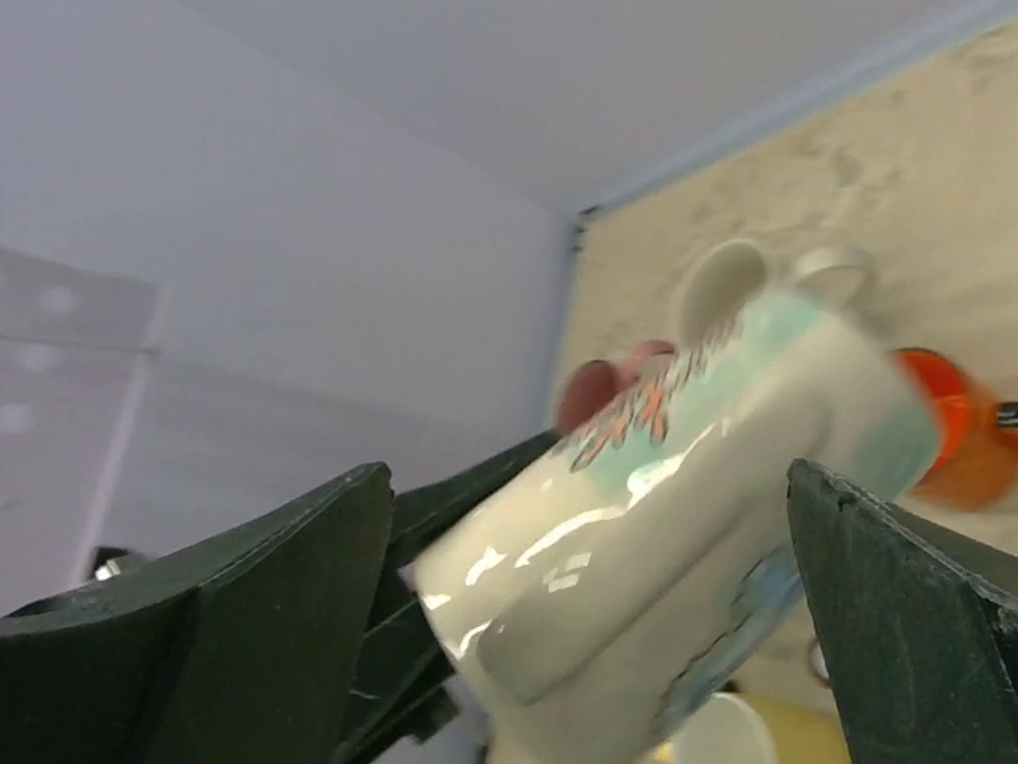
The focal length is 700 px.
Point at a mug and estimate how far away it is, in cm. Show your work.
Pixel: (739, 267)
Endpoints: (672, 301), (866, 254)
Span in pixels = √((866 − 672)² + (301 − 254)²) = 200 px
Actual span ≈ 14.1 cm
Distance from the camera = focal length × actual span / span in pixels = 700 × 14.1 / 200 = 49.4 cm
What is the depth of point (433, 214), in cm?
86.8
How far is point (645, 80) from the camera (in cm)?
71.9
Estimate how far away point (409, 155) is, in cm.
85.7
